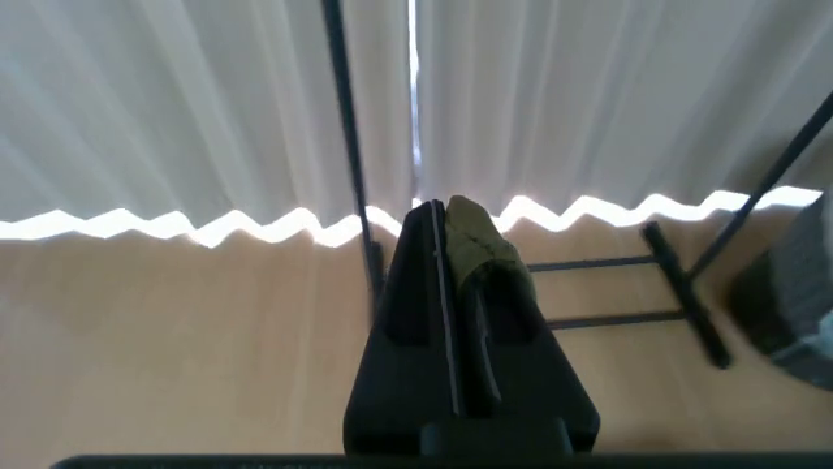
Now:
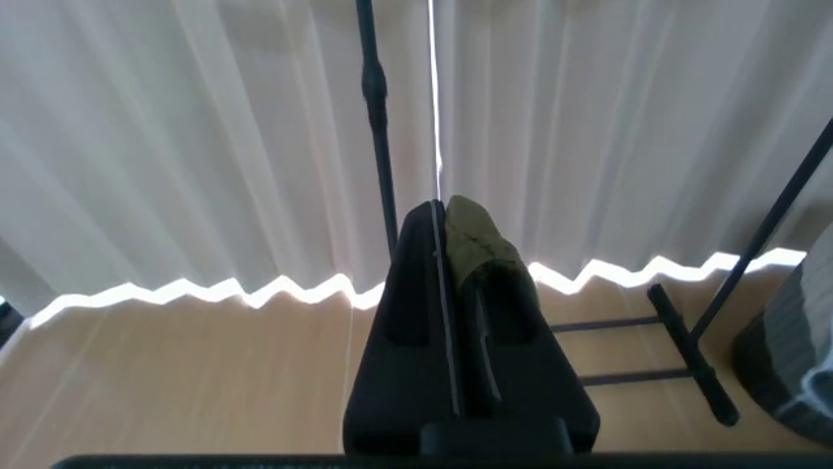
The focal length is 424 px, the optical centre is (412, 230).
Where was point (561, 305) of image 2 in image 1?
[547, 242]
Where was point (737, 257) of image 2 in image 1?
[744, 194]
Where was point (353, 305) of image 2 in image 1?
[317, 241]
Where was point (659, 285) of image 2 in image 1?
[655, 225]
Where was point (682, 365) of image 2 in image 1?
[676, 307]
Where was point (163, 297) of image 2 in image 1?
[104, 231]
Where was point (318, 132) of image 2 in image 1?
[265, 22]
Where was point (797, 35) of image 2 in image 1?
out of view
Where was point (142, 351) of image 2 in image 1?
[79, 290]
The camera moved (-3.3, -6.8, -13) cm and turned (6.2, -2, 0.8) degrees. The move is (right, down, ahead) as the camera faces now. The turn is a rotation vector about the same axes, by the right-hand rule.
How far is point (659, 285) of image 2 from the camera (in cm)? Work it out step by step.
Same point in image 1: (655, 225)
Lens distortion: small
With the camera's turn undone = (655, 225) rotated by (-6.2, 2, -0.8) degrees = (676, 268)
Parallax in x = 676 - 659 = 17 px
Pixels from centre = 676 - 412 = 264 px
Depth = (focal length × move right - pixels from centre × move ahead) / parallax = (424 × (-3.3) - 264 × (-13)) / 17 = (-1399.2 - (-3432)) / 17 = 2032.8 / 17 = 119.6 cm
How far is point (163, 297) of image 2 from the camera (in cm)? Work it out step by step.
Same point in image 1: (104, 231)
Lens distortion: small
With the camera's turn undone = (104, 231) rotated by (-6.2, 2, -0.8) degrees = (125, 281)
Parallax in x = 125 - 163 = -38 px
Pixels from centre = 125 - 412 = -287 px
Depth = (focal length × move right - pixels from centre × move ahead) / parallax = (424 × (-3.3) - (-287) × (-13)) / (-38) = (-1399.2 - 3731) / (-38) = -5130.2 / (-38) = 135.0 cm
